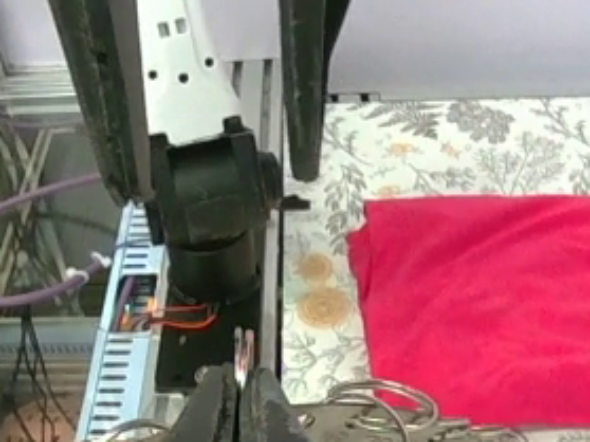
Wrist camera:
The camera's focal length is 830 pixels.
Of the point at [472, 56] and the point at [58, 311], the more distant from the viewpoint is the point at [472, 56].
The z-distance from the camera to the point at [390, 402] is 20.9 inches.
The range from the camera to the point at [193, 328] is 23.1 inches.
